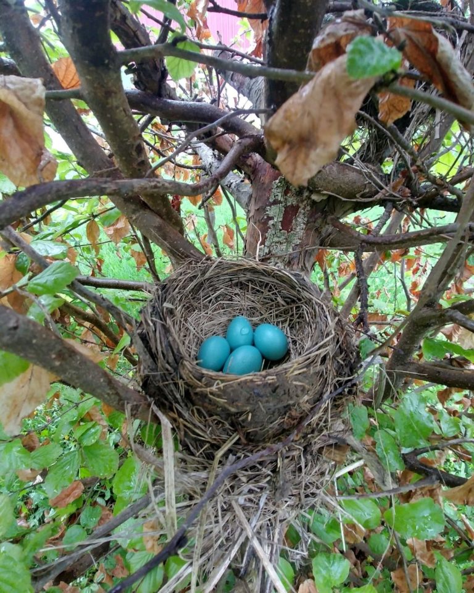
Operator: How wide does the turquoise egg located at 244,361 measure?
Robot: approx. 0.7 in
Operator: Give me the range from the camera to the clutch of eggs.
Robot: approx. 12.0 in
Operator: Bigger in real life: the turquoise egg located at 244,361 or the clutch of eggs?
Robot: the clutch of eggs
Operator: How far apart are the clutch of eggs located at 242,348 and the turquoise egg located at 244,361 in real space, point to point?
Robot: approx. 0.5 in
